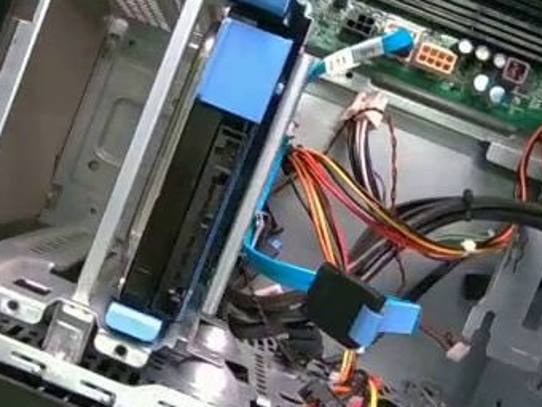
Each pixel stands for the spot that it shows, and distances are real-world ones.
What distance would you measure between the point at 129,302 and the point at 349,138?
167 millimetres

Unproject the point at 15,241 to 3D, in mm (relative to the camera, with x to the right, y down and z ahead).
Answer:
(-98, 15, 233)

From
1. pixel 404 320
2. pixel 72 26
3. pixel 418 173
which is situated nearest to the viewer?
pixel 404 320

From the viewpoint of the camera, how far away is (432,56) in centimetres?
31.9

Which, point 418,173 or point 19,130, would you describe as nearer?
point 19,130

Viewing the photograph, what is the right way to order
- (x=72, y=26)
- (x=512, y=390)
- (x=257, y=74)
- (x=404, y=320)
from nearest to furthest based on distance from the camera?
(x=404, y=320) < (x=257, y=74) < (x=72, y=26) < (x=512, y=390)

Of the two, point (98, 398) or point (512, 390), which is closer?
point (98, 398)

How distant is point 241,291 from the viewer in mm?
291

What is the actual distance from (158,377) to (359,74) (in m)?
0.206

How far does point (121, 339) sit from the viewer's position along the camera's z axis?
0.189 metres

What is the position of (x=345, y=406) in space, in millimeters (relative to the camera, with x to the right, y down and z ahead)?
(20, 57, 181)

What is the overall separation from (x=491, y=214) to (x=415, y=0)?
114 mm

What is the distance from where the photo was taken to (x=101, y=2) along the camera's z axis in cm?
29.4

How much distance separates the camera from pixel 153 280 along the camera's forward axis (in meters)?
0.193

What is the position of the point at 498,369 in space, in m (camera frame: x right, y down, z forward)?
(0.112, 0.083, 0.328)

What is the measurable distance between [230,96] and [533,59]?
0.203 meters

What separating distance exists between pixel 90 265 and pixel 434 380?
230mm

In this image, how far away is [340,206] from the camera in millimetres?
334

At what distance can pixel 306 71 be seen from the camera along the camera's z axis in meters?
0.198

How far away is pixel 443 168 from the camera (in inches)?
13.56

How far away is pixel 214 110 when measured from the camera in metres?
0.191

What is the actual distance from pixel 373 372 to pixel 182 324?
0.600ft
